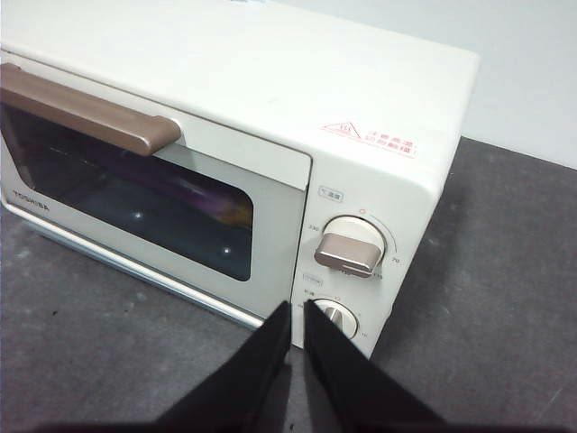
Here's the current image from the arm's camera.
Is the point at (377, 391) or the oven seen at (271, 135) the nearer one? The point at (377, 391), it seems.
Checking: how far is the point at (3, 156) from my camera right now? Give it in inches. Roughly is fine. Roughly 13 inches.
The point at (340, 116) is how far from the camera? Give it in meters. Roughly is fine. That's 0.22 meters.
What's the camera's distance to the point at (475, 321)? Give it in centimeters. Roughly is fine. 38 centimeters from the camera.
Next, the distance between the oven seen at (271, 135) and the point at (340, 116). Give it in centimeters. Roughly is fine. Looks like 4 centimeters.
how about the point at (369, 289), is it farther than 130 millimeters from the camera Yes
